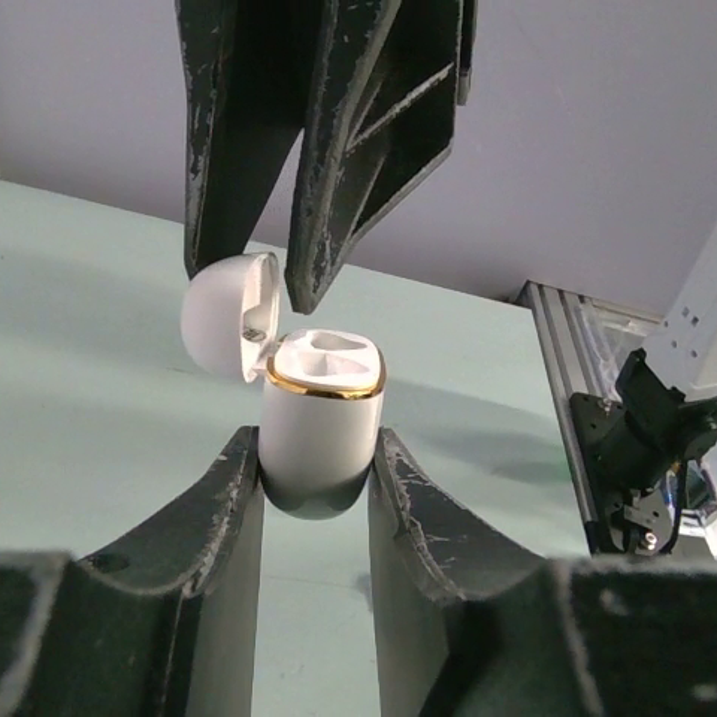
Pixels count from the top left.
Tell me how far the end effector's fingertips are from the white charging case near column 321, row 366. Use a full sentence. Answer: From the end effector fingertips to the white charging case near column 321, row 366 it is 1.4in.
